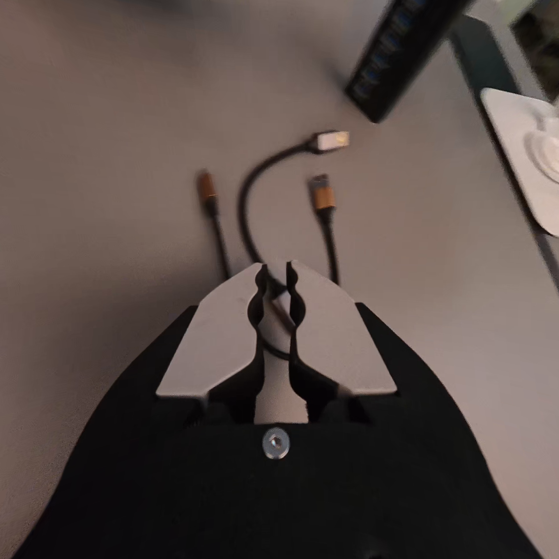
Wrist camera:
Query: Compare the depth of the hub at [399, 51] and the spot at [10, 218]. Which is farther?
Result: hub at [399, 51]
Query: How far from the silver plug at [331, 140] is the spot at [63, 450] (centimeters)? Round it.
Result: 28
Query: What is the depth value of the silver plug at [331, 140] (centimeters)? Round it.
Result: 21
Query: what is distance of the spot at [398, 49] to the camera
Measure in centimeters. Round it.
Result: 20
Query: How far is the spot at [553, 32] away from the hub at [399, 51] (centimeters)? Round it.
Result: 383
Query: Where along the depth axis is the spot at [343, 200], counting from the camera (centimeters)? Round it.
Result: 21
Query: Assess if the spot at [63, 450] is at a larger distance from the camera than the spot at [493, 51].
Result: No.
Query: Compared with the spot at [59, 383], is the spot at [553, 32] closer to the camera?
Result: No.
